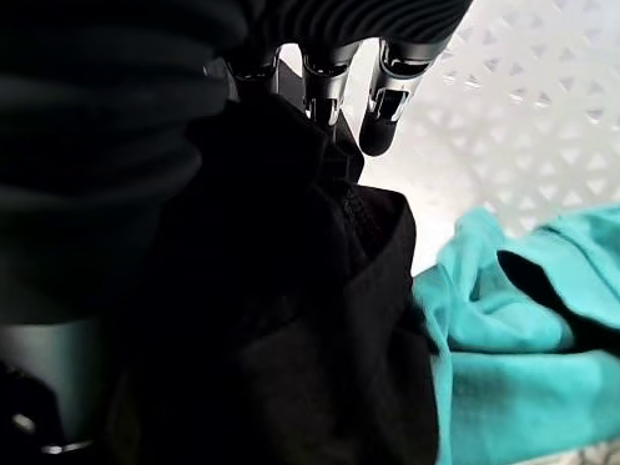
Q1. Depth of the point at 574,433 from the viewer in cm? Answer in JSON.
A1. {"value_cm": 13.7}

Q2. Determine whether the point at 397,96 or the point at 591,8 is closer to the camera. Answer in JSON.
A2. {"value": "point at 397,96"}

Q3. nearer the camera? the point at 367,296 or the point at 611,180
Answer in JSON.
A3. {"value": "point at 367,296"}

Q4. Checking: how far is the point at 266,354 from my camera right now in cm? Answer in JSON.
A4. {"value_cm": 9.2}

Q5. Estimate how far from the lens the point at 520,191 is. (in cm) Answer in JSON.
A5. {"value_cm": 21.4}

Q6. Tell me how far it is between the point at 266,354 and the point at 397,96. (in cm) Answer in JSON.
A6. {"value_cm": 9.6}

